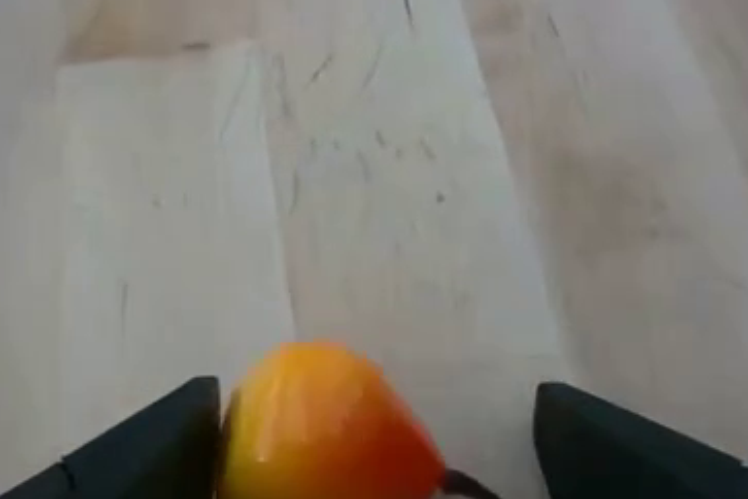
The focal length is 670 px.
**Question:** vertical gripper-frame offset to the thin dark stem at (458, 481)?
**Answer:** down 10 mm

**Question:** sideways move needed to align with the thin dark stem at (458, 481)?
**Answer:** right 12 mm

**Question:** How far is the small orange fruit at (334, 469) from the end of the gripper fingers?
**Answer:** 23 mm

